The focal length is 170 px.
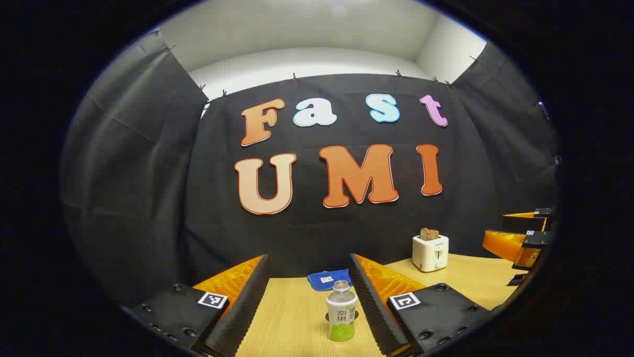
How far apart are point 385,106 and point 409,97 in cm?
24.1

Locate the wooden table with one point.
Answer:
(283, 335)

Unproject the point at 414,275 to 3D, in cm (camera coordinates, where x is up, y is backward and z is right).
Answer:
(-44.4, -49.1, 40.7)

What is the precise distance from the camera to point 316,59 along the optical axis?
1.17 m

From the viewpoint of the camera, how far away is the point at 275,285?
0.56 metres

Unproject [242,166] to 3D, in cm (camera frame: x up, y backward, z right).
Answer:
(7.1, -78.2, -37.0)

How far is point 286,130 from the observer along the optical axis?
33.38 inches

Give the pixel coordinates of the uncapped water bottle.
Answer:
(341,317)

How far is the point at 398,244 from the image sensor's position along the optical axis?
2.308ft

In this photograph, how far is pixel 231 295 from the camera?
68 millimetres

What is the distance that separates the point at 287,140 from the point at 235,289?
812 millimetres

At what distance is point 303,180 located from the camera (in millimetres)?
733

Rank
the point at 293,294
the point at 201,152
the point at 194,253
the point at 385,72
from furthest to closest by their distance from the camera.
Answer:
the point at 385,72 → the point at 201,152 → the point at 194,253 → the point at 293,294

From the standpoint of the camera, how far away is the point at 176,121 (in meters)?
0.72

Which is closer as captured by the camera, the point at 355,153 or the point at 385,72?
the point at 355,153

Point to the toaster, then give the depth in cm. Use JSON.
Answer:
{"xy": [430, 252], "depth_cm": 49.1}

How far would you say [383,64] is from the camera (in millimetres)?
1141

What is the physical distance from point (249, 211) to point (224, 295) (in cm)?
68.3

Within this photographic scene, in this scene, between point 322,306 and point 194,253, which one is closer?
point 322,306

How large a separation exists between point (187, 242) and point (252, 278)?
2.946ft
